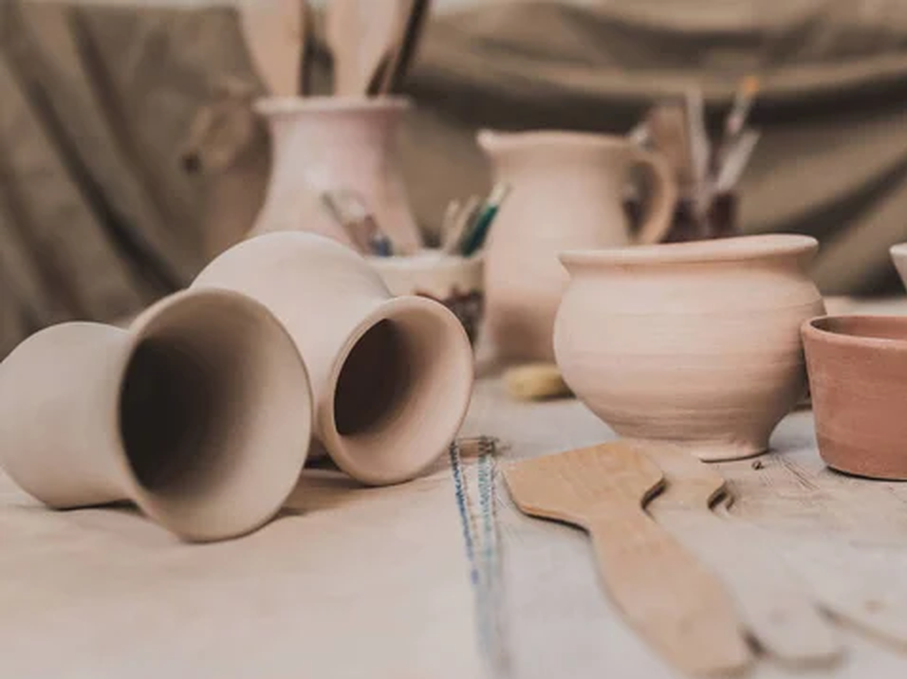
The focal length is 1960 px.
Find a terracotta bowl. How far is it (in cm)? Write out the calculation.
Position in the image: (689, 338)
Endpoints: (555, 344), (822, 311)
Span in pixels = √((822 - 555)² + (344 - 311)²) = 269 px
Physical span ≈ 14.1 cm
Distance from the camera = focal length × physical span / span in pixels = 1960 × 14.1 / 269 = 102.7 cm
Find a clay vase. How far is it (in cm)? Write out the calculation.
Position in the image: (359, 351)
Endpoints: (260, 236), (444, 450)
Span in pixels = √((444 - 260)² + (450 - 236)²) = 282 px
Physical span ≈ 14.9 cm
Distance from the camera = focal length × physical span / span in pixels = 1960 × 14.9 / 282 = 103.6 cm
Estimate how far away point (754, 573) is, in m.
0.829
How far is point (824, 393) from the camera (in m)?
1.003
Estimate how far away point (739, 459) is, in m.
1.052
